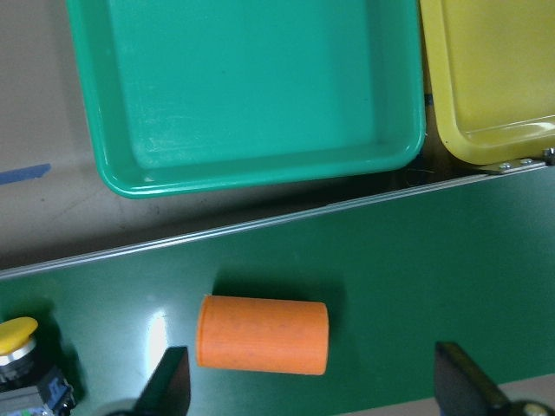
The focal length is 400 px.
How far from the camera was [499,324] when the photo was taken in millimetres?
280

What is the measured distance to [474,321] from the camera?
11.04 inches

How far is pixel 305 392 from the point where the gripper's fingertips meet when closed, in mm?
151

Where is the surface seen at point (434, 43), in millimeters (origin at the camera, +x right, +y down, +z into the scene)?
(109, -116, 288)

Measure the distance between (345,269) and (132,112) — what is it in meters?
0.207

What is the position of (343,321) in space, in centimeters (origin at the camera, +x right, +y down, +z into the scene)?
(4.3, 8.2, 28.3)

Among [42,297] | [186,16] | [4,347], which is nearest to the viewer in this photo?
[4,347]

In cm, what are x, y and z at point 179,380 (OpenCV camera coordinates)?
(-3.4, 5.7, 13.2)

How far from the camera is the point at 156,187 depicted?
309 millimetres

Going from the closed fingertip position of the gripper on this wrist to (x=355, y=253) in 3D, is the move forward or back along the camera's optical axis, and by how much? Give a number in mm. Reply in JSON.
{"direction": "forward", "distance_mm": 115}

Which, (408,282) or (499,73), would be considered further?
(499,73)

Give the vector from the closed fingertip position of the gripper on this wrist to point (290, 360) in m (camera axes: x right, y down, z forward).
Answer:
(-0.006, 0.038, 0.092)

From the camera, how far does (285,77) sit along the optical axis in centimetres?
31.7

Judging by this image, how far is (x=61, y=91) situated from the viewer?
0.323 metres

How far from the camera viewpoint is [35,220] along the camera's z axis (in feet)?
1.115

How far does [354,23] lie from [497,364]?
27.4cm

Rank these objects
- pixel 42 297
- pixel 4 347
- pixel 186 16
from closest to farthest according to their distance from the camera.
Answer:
1. pixel 4 347
2. pixel 42 297
3. pixel 186 16

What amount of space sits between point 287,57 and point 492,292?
230mm

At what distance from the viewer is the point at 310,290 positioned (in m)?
0.280

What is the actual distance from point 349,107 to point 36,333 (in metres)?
0.286

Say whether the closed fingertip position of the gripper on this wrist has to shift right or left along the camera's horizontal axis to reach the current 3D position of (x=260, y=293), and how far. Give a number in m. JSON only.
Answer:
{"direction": "left", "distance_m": 0.026}

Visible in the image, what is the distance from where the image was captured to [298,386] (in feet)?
0.951

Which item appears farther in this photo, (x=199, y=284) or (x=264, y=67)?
(x=264, y=67)

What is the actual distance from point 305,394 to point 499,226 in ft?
0.590

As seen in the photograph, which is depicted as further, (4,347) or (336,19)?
(336,19)

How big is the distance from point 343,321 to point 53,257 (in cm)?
25.2

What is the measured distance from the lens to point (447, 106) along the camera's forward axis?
0.294 meters
